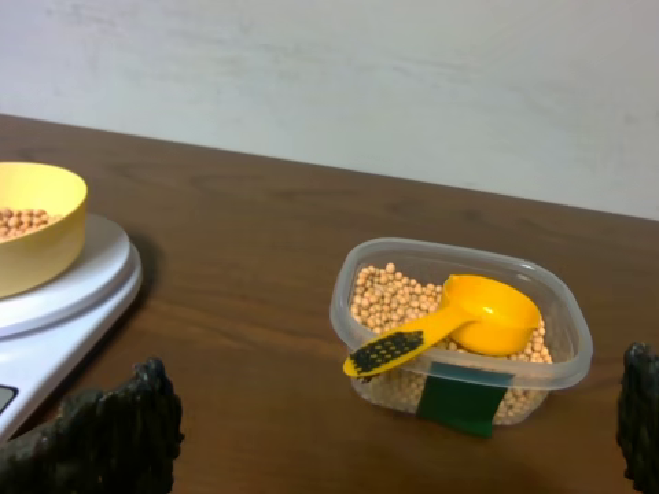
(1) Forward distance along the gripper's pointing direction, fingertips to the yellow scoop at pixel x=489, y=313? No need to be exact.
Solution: 17 cm
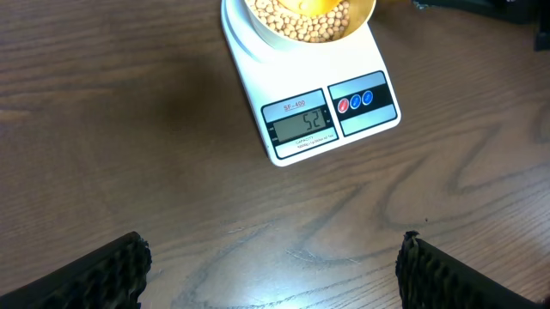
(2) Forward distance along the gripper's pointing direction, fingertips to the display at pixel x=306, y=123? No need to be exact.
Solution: 19 cm
